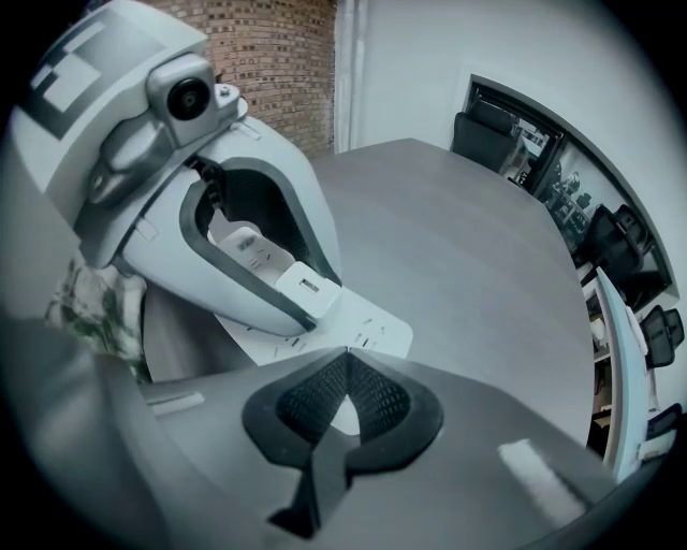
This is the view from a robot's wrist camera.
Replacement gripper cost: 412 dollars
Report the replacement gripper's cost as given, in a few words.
412 dollars
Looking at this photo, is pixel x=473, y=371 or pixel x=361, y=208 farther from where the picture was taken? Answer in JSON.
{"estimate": "pixel x=361, y=208"}
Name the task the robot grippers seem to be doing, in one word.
Grasping
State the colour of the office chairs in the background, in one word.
Black
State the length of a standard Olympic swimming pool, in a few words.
50 metres
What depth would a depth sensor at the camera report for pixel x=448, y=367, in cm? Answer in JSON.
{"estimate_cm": 11.2}
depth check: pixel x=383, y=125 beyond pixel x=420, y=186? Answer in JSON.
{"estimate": true}
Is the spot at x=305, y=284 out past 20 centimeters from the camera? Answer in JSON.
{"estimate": false}
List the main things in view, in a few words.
Robot grippers, white device, table, chairs, brick wall
